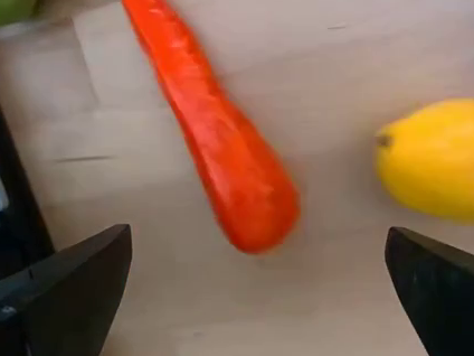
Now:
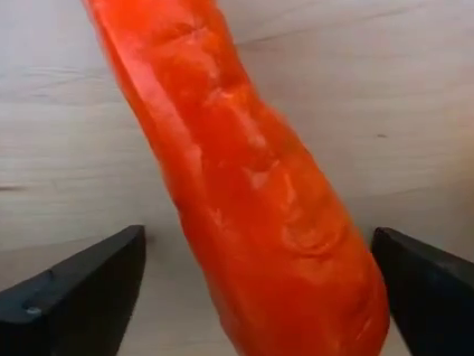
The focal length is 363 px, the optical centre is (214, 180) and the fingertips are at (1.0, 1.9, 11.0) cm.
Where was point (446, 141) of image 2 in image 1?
[336, 123]
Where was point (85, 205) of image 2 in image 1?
[147, 165]
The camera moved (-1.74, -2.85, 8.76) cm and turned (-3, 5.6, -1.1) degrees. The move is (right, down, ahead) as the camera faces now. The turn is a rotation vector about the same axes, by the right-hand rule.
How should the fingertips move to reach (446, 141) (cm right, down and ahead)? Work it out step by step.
Match in image 1: (336, 123)
Lens distortion: small
Without the rotation = (336, 123) rotated by (3, -5.6, 1.1) degrees = (300, 107)
Parallax in x = 300 - 446 = -146 px
Pixels from centre = 300 - 214 = 86 px
Depth = (focal length * move right - pixels from centre * move ahead) / parallax = (363 * (-1.74) - 86 * 8.76) / (-146) = (-631.62 - 753.36) / (-146) = -1384.98 / (-146) = 9.5 cm
Right of the camera = (x - centre x) * depth / focal length = (446 - 214) * 9.5 / 363 = 6.1 cm
Down from the camera = (y - centre y) * depth / focal length = (141 - 180) * 9.5 / 363 = -1.0 cm
Offset = (right, down, depth) - fingertips = (6.1, -1.0, 9.5) - (1.0, 1.9, 11.0) = (5.1, -2.9, -1.5) cm
Between the fingers? no
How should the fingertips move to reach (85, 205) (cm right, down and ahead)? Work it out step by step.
Match in image 1: (147, 165)
Lens distortion: small
Without the rotation = (147, 165) rotated by (3, -5.6, 1.1) degrees = (110, 144)
Parallax in y = 144 - 205 = -61 px
Pixels from centre = 144 - 180 = -36 px
Depth = (focal length * move down - pixels from centre * move ahead) / parallax = (363 * (-2.85) - (-36) * 8.76) / (-61) = (-1034.55 - (-315.36)) / (-61) = -719.19 / (-61) = 11.8 cm
Right of the camera = (x - centre x) * depth / focal length = (85 - 214) * 11.8 / 363 = -4.2 cm
Down from the camera = (y - centre y) * depth / focal length = (205 - 180) * 11.8 / 363 = 0.8 cm
Offset = (right, down, depth) - fingertips = (-4.2, 0.8, 11.8) - (1.0, 1.9, 11.0) = (-5.2, -1.1, 0.8) cm
Between the fingers? no
